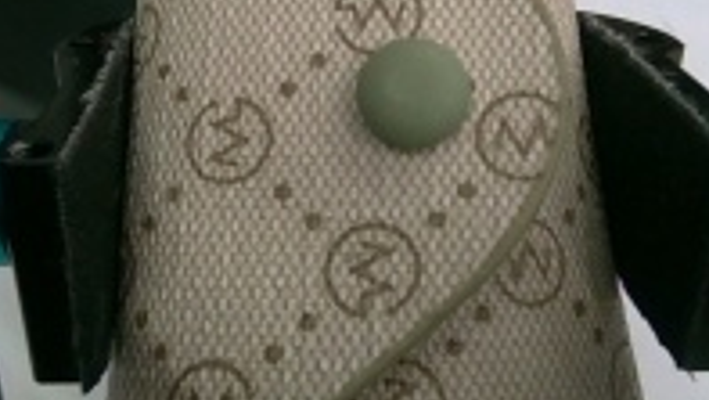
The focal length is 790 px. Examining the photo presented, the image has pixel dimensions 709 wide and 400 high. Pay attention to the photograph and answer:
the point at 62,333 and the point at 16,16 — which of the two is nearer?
the point at 62,333

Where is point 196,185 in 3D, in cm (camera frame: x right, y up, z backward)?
(-1.7, 0.2, -8.1)

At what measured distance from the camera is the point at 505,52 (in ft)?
0.28

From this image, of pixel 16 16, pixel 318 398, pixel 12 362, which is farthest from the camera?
pixel 16 16

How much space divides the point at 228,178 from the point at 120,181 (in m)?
0.01

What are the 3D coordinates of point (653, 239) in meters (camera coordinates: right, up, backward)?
(0.033, -0.004, -0.090)

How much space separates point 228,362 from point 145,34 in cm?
4.1

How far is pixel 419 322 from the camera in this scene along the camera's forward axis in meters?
0.08

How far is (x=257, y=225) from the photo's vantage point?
0.08m

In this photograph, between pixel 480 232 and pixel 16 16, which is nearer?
pixel 480 232

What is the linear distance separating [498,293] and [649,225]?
0.074 ft

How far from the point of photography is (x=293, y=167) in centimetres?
8.0

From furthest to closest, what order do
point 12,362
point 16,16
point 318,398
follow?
point 16,16 → point 12,362 → point 318,398

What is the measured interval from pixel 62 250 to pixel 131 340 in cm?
1.2

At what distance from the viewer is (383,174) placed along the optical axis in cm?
8.0

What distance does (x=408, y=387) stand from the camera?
0.08 m

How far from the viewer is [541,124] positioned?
0.08 metres

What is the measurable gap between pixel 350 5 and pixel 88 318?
0.04 metres

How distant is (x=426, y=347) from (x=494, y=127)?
2.3 centimetres

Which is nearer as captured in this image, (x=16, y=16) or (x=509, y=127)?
(x=509, y=127)

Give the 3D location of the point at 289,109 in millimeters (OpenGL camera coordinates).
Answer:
(-7, 10, -82)

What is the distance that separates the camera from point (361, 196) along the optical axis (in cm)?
7.9

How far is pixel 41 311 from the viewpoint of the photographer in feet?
0.25
